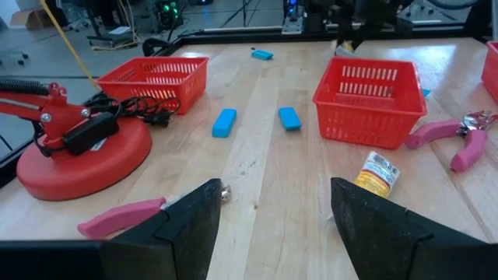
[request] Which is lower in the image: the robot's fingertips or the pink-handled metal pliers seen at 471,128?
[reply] The robot's fingertips
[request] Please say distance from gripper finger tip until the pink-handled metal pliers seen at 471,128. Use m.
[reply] Around 0.305 m
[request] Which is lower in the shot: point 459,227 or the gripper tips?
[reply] Point 459,227
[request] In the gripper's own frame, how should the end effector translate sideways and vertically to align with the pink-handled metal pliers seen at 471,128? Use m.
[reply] Right 0.244 m, then down 0.027 m
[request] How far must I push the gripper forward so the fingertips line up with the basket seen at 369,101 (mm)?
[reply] Around 283 mm
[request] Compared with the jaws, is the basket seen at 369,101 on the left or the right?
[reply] Right
